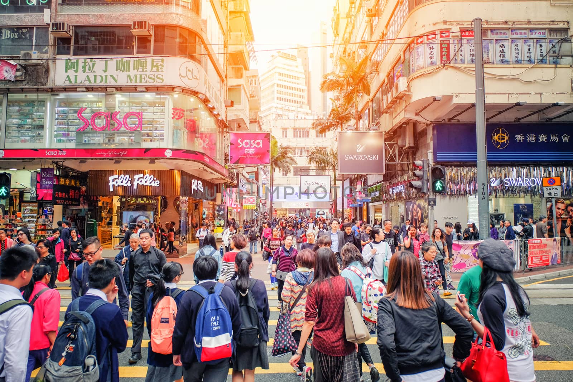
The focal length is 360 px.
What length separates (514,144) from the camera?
1858 centimetres

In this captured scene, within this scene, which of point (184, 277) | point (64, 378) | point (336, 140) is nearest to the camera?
point (64, 378)

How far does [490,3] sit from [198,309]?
1946cm

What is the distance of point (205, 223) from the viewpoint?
76.8 feet

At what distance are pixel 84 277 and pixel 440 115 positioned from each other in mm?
17339

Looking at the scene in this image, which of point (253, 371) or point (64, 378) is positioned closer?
point (64, 378)

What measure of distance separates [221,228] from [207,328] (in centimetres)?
2455

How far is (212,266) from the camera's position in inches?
136

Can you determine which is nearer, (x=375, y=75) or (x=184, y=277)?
(x=184, y=277)

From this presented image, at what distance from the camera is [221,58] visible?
86.7 feet

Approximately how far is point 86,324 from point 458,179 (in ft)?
60.7

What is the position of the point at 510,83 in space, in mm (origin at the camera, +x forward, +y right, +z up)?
(16094, 10141, 4840)

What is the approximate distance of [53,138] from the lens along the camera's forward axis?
58.4 feet

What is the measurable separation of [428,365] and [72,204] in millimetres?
19976

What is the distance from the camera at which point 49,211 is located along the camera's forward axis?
59.5 feet

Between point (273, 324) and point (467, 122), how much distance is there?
16233 mm

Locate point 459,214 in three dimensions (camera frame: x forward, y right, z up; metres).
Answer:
(17.92, 8.72, -1.21)

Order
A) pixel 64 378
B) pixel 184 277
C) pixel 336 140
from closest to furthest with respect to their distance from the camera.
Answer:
pixel 64 378, pixel 184 277, pixel 336 140

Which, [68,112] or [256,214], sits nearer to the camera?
[68,112]

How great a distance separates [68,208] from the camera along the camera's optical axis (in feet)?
61.6

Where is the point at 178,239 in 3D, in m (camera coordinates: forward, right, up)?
(19.36, -5.87, -2.63)

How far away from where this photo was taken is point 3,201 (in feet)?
60.3

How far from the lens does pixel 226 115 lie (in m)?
28.5
